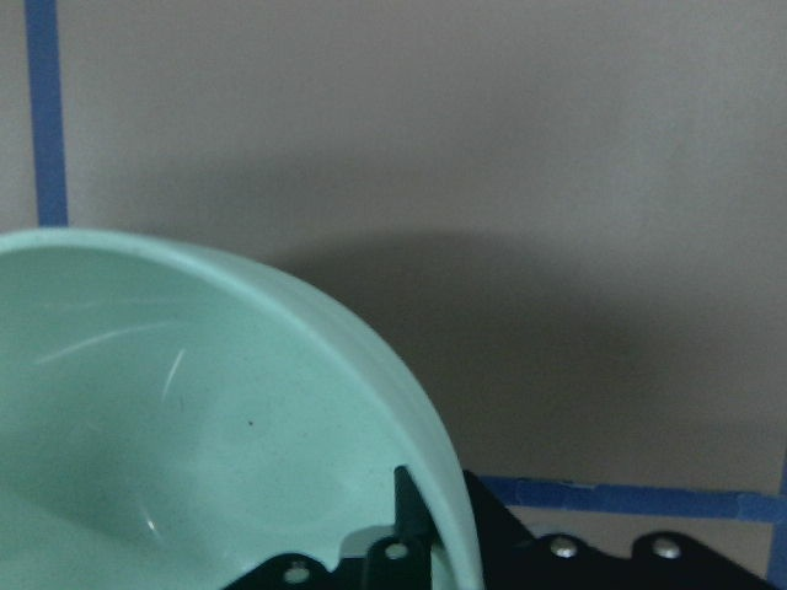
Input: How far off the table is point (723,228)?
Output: 0.0 inches
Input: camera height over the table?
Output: 6.8 inches
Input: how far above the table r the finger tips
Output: 1.0 inches
